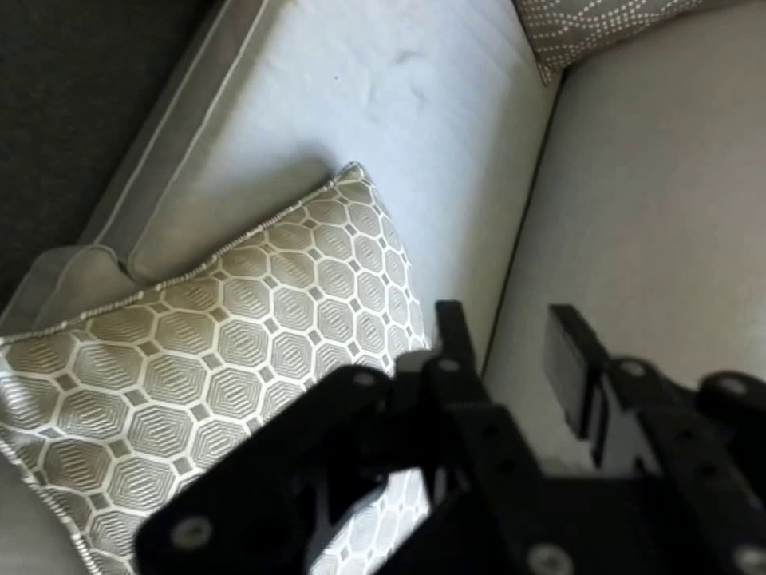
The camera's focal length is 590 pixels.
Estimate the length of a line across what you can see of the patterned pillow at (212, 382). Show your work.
Physical size ~ 43.3 cm
Endpoints: (22, 475), (410, 286)
Size in pixels = sqrt((410 - 22)**2 + (475 - 286)**2) = 432 px
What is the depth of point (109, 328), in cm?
47.7
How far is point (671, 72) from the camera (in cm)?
96.3
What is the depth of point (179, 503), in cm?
8.6
